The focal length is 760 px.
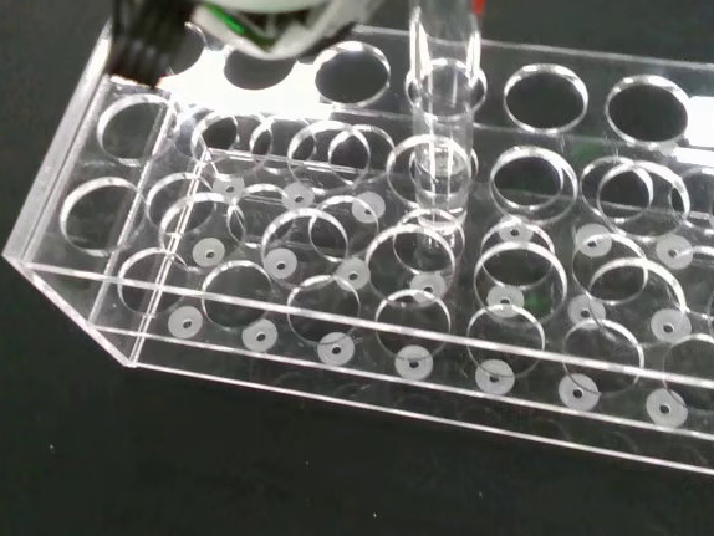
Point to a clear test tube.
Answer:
(443,132)

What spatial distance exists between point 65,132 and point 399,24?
14.6 centimetres

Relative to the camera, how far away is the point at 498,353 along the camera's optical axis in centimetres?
22.7

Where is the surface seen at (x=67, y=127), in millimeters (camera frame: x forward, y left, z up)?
(190, 71, 35)

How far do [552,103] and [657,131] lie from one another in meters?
0.036

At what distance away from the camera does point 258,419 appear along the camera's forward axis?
0.226m

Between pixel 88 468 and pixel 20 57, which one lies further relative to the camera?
pixel 20 57

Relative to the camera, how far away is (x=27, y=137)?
0.279 m

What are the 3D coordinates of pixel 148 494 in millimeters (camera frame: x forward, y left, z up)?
(220, 60, -65)

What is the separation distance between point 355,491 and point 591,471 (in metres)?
0.067

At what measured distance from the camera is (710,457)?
21.1cm

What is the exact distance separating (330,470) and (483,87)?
11.4cm

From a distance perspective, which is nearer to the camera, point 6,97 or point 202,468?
point 202,468

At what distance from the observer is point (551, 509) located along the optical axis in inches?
8.26

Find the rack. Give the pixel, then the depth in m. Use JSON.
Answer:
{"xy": [340, 391], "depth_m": 0.227}

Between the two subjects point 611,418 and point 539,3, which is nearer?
point 611,418

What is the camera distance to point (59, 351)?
241 mm

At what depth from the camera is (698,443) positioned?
21.3 centimetres

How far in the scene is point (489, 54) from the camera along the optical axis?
0.631ft
